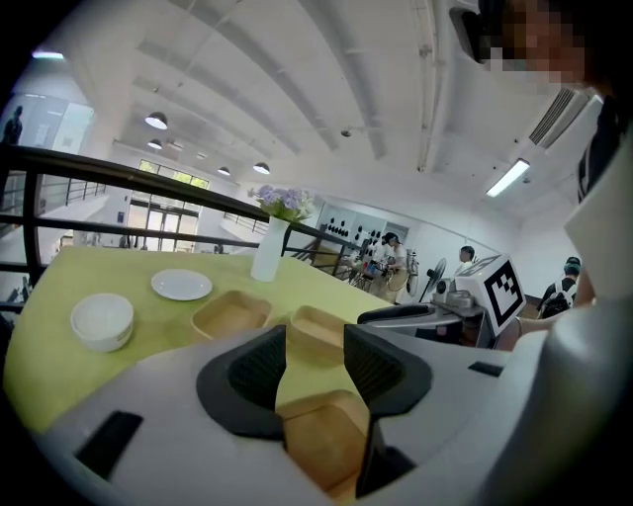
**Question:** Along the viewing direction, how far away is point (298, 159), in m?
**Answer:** about 4.88 m

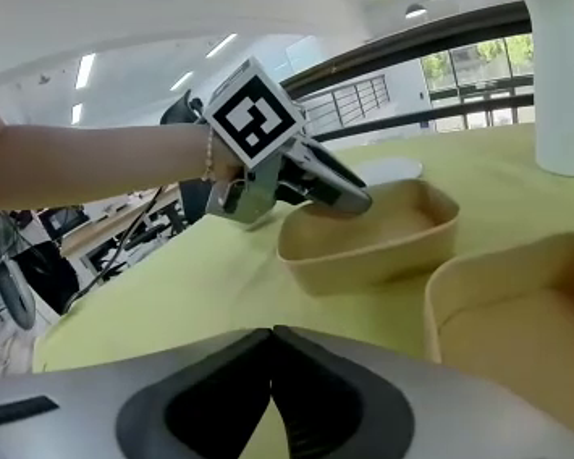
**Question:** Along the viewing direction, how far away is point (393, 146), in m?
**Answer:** about 0.51 m

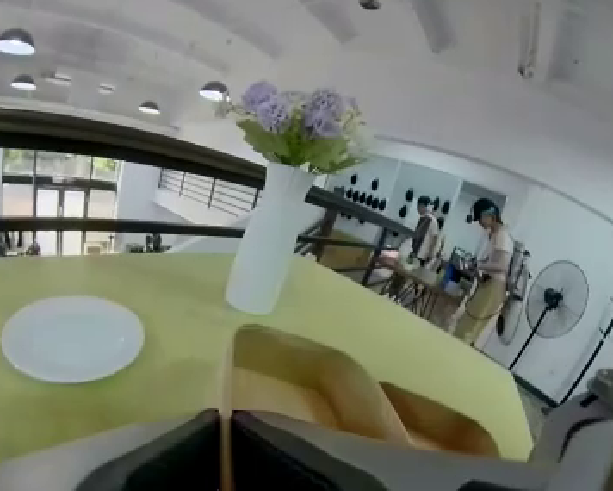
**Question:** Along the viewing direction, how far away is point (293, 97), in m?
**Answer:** about 0.30 m

